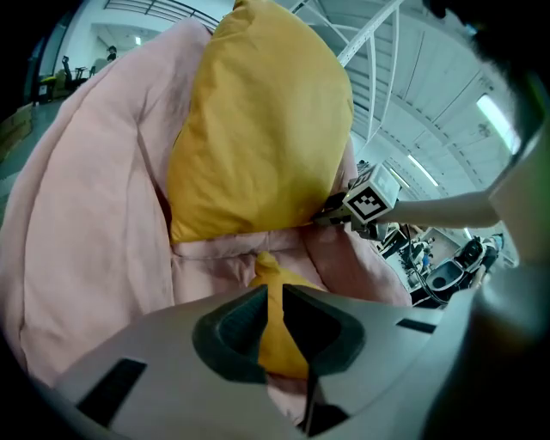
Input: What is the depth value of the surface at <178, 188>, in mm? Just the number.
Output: 147
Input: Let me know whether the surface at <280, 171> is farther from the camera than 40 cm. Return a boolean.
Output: false
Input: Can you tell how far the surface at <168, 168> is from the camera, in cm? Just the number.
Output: 14.5
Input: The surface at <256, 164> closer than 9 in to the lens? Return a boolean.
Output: true
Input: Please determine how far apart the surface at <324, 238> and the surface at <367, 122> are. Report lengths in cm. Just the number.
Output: 169.8
